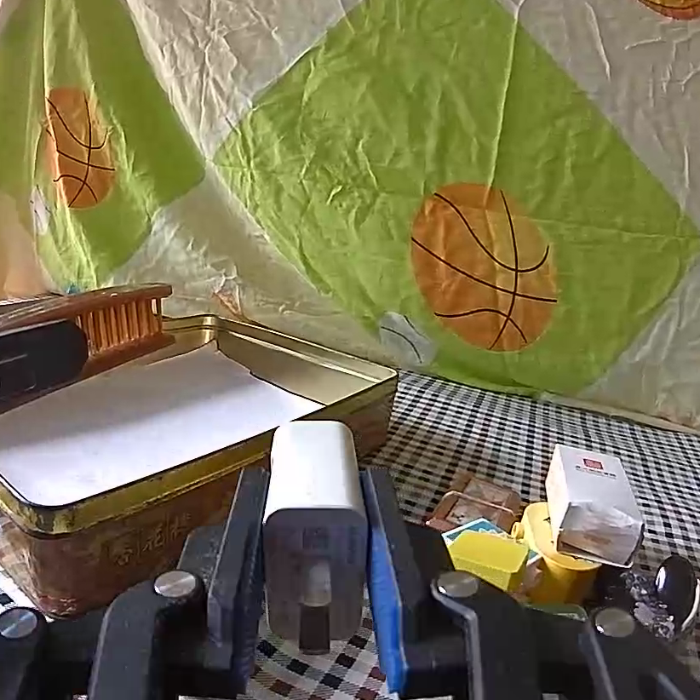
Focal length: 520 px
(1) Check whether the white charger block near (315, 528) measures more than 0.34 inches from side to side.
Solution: Yes.
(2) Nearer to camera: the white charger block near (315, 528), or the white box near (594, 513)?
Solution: white charger block
